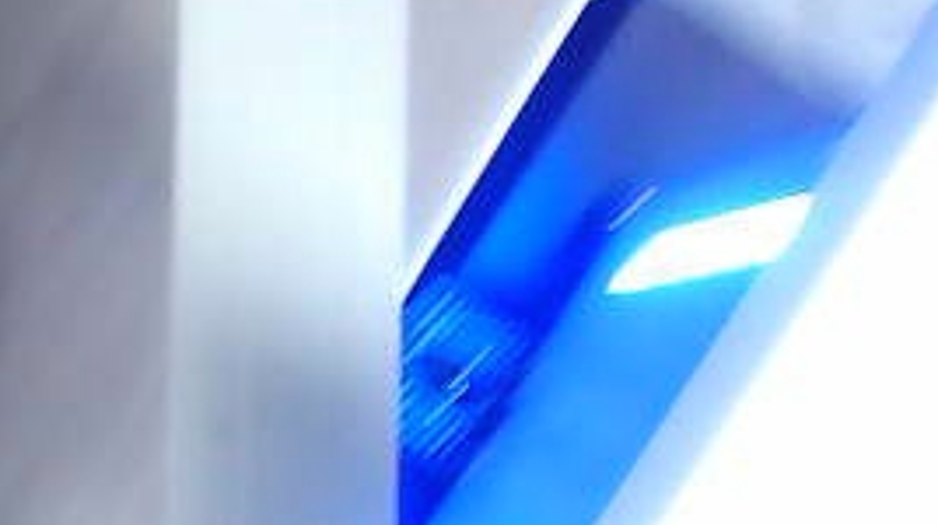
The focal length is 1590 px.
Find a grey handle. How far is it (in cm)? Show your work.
Pixel: (295, 267)
Opposite edges: (174, 397), (394, 406)
Size in the image = sqrt((394 - 174)**2 + (406 - 397)**2) = 220 px
True size ~ 1.6 cm
Depth = focal length * true size / size in the image = 1590 * 1.6 / 220 = 11.6 cm
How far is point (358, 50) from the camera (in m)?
0.113
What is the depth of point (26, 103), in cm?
21.1
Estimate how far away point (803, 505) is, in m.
0.251
